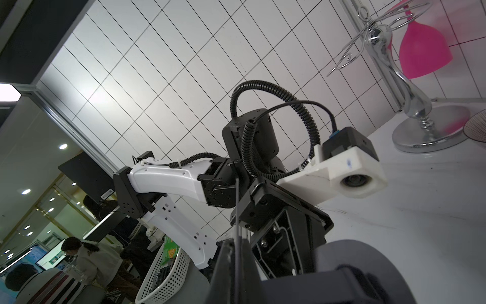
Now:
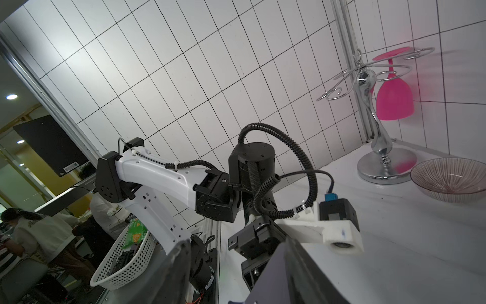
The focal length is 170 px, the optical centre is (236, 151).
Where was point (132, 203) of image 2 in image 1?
[152, 216]
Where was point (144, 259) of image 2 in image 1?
[180, 273]
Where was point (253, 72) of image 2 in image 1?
[255, 67]
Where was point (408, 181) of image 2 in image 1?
[463, 142]
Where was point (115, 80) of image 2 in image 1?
[130, 107]
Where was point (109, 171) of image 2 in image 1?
[124, 185]
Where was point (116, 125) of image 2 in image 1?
[137, 148]
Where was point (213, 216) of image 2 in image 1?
moved
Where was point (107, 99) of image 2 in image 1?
[126, 126]
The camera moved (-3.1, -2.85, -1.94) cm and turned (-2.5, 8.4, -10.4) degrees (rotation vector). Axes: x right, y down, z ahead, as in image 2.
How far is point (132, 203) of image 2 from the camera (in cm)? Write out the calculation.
Same point in image 1: (152, 216)
Lens distortion: small, but non-square pixels can throw off triangulation
Estimated depth ~ 37.8 cm
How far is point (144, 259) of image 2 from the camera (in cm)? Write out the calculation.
Same point in image 1: (180, 273)
Lens distortion: small, but non-square pixels can throw off triangulation
Estimated depth ~ 67.6 cm
